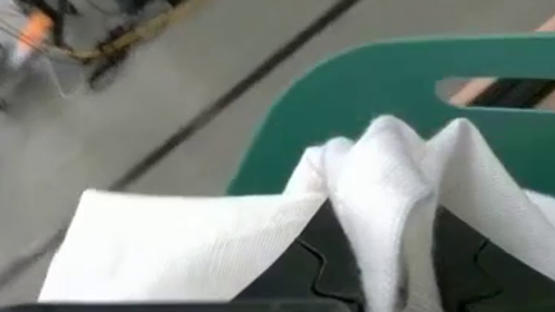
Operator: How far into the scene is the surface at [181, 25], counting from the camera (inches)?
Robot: Estimated at 96.8 inches.
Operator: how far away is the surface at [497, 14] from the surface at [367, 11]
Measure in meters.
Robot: 0.494 meters or so.
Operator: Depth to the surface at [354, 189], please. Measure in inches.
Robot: 3.3 inches from the camera.
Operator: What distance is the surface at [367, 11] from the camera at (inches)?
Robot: About 70.5 inches from the camera.
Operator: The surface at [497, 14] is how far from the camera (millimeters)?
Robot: The surface at [497, 14] sits about 1452 millimeters away.
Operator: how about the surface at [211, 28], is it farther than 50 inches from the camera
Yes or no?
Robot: yes
